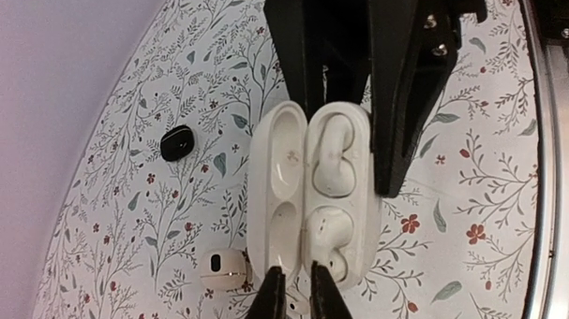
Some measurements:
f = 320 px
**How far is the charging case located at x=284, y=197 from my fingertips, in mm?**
From the fingertips, the distance to the charging case located at x=284, y=197 comes to 27 millimeters.

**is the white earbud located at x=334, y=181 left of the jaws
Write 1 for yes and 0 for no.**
0

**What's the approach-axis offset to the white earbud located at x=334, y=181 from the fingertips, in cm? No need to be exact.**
The gripper's remaining advance to be level with the white earbud located at x=334, y=181 is 2 centimeters.

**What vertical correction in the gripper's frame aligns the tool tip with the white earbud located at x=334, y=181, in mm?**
The up/down offset of the white earbud located at x=334, y=181 from the tool axis, in gripper coordinates, is 26 millimeters up.

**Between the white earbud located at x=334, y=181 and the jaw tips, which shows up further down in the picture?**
In the picture, the jaw tips appear further down.

